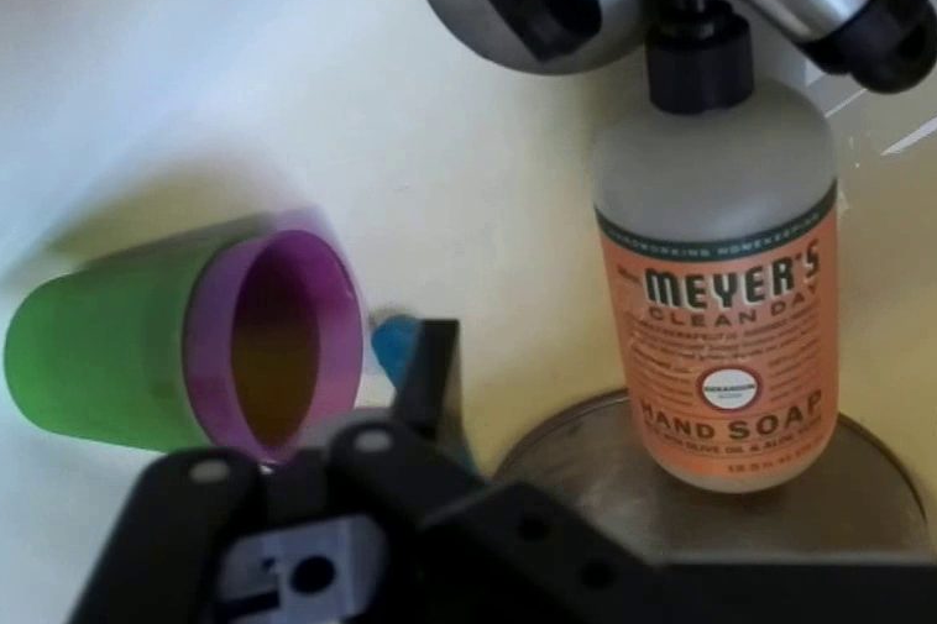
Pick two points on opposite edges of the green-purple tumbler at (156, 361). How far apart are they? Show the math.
True span ≈ 11.9 cm
Endpoints: (11, 396), (362, 313)
Span in the image = √((362 − 11)² + (396 − 313)²) = 361 px
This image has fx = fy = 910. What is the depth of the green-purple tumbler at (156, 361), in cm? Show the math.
Distance = focal length × true span ÷ span in the image = 910 × 11.9 ÷ 361 = 30.0 cm
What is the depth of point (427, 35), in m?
0.265
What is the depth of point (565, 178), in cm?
29.0
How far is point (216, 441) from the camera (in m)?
0.272
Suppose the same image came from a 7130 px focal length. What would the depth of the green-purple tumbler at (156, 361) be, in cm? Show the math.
Distance = focal length × true span ÷ span in the image = 7130 × 11.9 ÷ 361 = 235.0 cm
